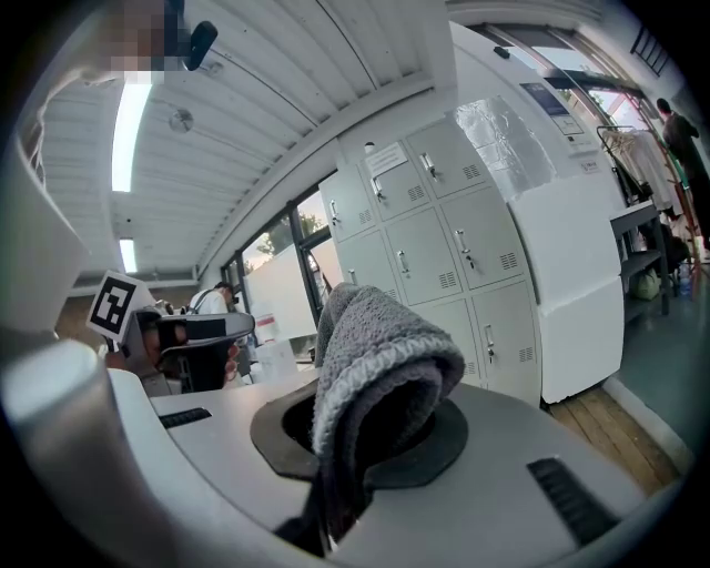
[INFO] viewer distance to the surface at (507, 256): 22.9 inches
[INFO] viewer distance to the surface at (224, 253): 114.6 inches
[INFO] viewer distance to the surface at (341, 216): 37.2 inches
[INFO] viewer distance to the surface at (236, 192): 76.0 inches
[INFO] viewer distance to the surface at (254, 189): 76.4 inches
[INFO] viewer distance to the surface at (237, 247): 114.5 inches
